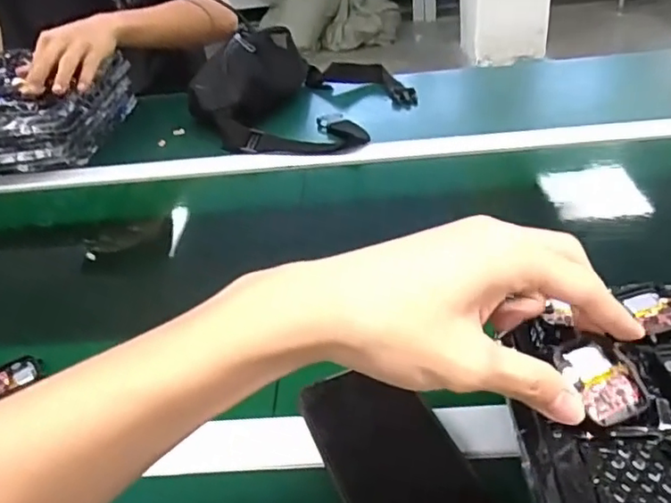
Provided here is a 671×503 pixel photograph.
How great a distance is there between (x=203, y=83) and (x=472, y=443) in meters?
0.653

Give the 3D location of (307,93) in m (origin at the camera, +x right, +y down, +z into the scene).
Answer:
(-0.048, -0.271, 1.023)

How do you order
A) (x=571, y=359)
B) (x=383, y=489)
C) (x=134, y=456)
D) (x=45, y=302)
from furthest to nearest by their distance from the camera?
1. (x=45, y=302)
2. (x=383, y=489)
3. (x=571, y=359)
4. (x=134, y=456)

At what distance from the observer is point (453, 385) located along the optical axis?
25.2cm

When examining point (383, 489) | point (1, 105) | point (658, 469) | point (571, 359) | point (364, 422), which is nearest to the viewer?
point (658, 469)

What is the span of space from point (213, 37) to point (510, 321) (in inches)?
32.37

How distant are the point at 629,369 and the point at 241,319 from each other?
0.629 ft

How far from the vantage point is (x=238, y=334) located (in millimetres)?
238

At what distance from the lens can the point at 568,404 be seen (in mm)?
272

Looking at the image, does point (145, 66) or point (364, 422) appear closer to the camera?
point (364, 422)

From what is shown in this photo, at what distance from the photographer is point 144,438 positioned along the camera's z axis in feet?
0.750

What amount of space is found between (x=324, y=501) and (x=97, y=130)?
69.5 cm

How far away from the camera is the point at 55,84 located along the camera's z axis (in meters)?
0.746

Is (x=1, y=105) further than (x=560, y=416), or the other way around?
(x=1, y=105)

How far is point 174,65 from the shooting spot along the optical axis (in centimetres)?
127.8

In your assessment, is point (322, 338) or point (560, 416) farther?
point (560, 416)

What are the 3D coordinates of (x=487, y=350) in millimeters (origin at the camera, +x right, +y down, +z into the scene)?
(66, 43, 256)

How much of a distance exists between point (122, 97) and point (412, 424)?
0.802m

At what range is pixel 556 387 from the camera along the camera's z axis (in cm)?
27.2

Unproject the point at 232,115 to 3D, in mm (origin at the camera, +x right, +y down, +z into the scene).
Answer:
(-141, -186, 820)

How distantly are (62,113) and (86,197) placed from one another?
140mm

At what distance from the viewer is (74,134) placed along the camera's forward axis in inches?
31.51

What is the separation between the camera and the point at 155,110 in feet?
3.301
